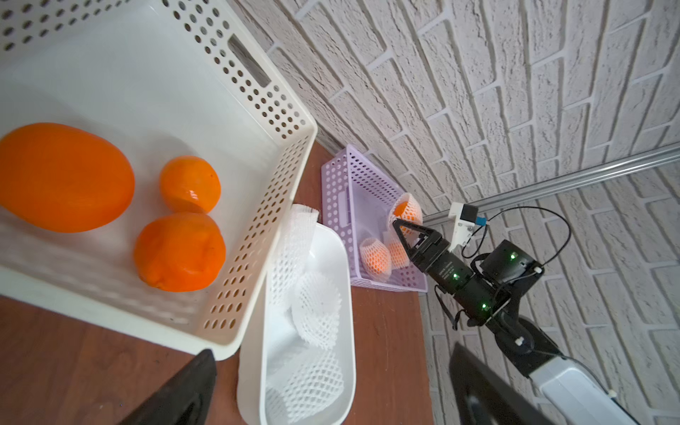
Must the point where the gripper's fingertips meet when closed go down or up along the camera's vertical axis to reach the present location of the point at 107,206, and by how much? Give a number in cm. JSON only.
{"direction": "up", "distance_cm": 6.0}

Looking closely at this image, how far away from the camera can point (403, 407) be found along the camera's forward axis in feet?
1.765

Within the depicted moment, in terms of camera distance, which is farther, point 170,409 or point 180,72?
point 180,72

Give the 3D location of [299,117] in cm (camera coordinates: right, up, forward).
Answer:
(-5.6, 15.2, 38.1)

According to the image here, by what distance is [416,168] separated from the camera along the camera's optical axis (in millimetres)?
656

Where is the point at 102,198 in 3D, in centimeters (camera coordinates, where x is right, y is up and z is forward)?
(-17.8, 1.5, 18.3)

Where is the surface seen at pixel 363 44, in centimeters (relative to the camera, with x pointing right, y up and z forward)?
(4.8, 27.3, 39.7)

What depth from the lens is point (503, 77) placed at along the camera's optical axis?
1.443 feet

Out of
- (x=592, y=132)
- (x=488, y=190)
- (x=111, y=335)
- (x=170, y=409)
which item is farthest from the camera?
(x=488, y=190)

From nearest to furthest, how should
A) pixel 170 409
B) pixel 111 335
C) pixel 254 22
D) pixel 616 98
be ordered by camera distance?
pixel 170 409, pixel 111 335, pixel 254 22, pixel 616 98

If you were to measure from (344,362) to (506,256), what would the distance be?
307 mm

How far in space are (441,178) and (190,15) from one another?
644 mm

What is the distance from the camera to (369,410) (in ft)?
1.450

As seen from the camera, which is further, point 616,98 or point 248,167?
point 616,98

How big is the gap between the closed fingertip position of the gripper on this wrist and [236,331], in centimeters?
14.9

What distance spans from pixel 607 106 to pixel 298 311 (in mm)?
701

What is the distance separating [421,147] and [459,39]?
0.765ft

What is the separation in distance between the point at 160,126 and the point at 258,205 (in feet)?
0.460

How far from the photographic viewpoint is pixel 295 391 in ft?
0.911

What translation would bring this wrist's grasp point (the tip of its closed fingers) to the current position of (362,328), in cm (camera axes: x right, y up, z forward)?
(5.7, -15.9, 39.7)

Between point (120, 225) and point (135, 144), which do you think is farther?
point (135, 144)

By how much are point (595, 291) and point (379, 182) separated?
56.9 centimetres

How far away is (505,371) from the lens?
2.051ft

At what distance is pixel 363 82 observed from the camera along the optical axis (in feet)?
1.488

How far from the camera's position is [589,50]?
396 millimetres

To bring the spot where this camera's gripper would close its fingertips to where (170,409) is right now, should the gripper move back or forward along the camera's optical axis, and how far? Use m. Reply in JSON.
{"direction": "back", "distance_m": 0.028}

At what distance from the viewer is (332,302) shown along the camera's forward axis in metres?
0.302
